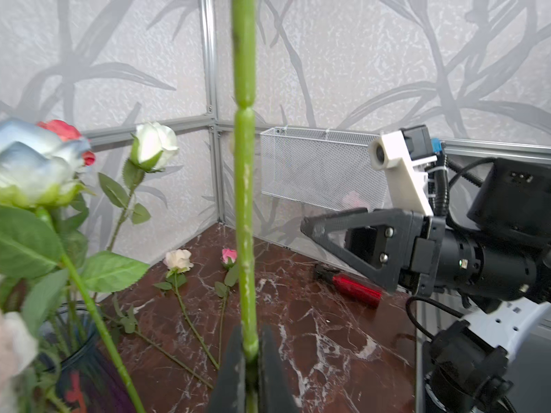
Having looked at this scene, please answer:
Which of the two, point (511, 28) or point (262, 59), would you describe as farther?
point (262, 59)

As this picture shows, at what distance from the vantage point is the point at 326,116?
26.84 inches

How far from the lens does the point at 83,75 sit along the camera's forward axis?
18.74 inches

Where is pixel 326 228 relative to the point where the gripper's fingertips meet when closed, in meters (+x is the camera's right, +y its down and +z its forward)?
(0.057, -0.032, 0.129)

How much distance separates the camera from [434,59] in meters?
0.542

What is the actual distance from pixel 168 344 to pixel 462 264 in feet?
1.763

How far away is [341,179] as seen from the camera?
0.687 metres

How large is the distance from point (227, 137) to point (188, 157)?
0.164m

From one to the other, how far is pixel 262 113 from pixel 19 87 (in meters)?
0.583

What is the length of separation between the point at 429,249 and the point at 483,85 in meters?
0.517

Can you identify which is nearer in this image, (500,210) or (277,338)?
(500,210)

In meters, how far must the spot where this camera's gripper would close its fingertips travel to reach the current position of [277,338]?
0.490

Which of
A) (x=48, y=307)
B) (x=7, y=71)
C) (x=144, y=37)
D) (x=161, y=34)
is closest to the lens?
(x=48, y=307)

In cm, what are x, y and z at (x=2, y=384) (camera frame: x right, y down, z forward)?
(-13.1, 8.0, 9.9)

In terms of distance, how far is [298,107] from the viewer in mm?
709

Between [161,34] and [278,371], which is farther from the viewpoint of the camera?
[161,34]

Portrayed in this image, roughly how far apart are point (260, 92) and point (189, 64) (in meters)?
0.242

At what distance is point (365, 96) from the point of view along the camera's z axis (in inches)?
24.53

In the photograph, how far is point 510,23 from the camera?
0.479m

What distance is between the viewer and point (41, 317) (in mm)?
130

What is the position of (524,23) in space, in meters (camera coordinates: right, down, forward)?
(0.456, -0.315, 0.472)

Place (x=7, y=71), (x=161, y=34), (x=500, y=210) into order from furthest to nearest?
(x=161, y=34) > (x=7, y=71) > (x=500, y=210)

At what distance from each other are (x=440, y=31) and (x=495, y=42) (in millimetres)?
98

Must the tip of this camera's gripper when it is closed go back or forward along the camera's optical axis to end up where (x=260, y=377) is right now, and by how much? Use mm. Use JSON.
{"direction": "back", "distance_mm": 24}

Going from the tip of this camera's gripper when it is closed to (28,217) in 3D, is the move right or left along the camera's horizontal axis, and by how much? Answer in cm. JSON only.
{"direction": "left", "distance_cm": 16.0}

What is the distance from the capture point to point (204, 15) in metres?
0.704

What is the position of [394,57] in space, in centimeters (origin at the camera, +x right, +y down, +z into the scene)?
(27.6, -32.6, 57.0)
